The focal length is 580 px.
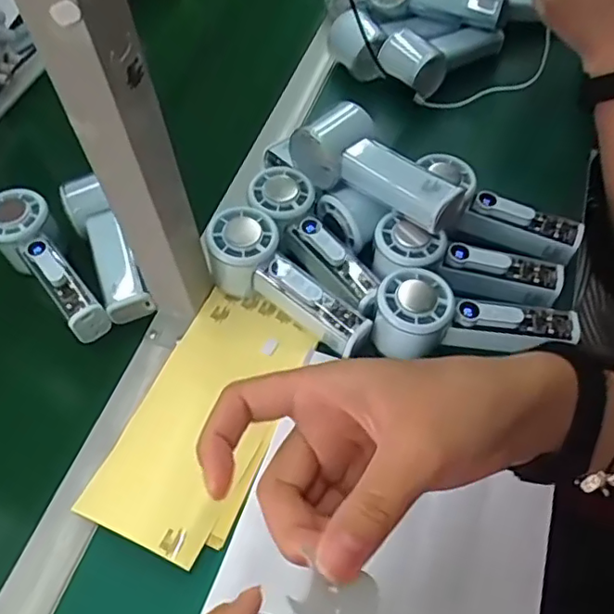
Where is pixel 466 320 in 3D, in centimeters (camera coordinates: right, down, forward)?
(12.2, 1.0, 44.6)

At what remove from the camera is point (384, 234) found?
48.0 cm

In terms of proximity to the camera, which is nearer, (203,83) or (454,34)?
(454,34)

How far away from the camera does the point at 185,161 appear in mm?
1024

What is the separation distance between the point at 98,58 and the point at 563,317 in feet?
1.21

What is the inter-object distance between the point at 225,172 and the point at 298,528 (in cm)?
89.1

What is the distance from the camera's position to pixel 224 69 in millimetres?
893

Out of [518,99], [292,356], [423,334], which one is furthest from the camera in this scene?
[518,99]

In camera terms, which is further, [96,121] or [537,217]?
[537,217]

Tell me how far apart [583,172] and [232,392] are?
0.64 meters

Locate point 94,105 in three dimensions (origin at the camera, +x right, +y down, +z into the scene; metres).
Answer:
(-0.120, -0.113, 0.333)

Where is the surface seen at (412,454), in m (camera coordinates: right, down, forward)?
(0.038, 0.053, 0.210)

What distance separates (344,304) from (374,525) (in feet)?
0.89

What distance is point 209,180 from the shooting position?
3.441 ft

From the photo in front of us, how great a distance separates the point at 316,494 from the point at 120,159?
237 mm

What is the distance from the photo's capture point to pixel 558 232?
0.51 meters

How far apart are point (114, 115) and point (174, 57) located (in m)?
0.63

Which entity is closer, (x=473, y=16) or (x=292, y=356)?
(x=292, y=356)

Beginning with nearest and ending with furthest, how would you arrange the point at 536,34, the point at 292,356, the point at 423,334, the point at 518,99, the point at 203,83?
the point at 423,334, the point at 292,356, the point at 518,99, the point at 536,34, the point at 203,83

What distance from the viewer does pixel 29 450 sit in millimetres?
925

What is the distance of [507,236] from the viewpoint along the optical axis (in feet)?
1.69

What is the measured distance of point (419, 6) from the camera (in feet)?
2.25

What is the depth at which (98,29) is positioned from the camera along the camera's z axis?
0.30m
